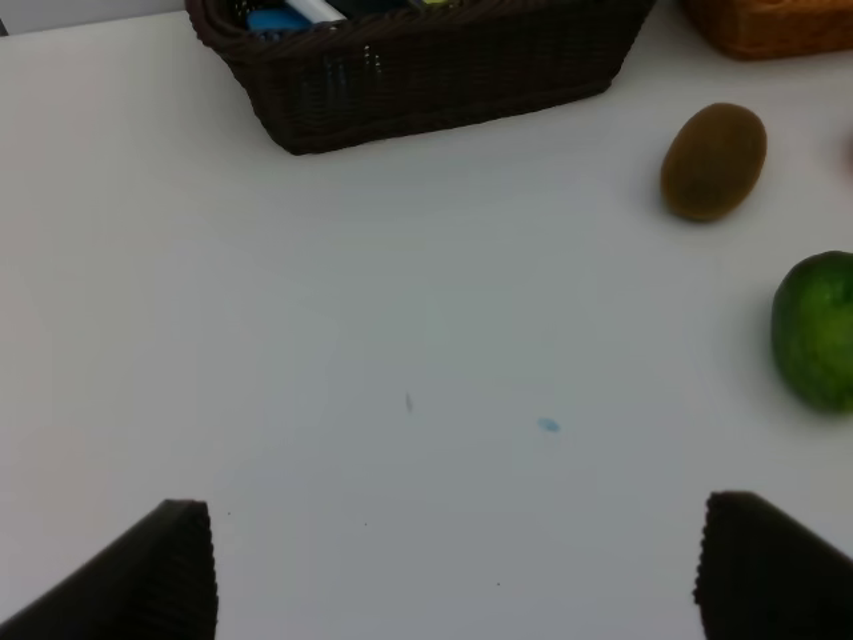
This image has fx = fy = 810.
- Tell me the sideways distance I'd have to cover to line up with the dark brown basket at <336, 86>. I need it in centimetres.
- Left: 5.8 centimetres
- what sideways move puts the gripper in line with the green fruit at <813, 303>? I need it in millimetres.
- Right: 178 millimetres
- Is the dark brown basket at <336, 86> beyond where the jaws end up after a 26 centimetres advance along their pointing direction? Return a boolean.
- True
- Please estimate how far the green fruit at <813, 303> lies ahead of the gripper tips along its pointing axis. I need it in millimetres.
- 256 millimetres
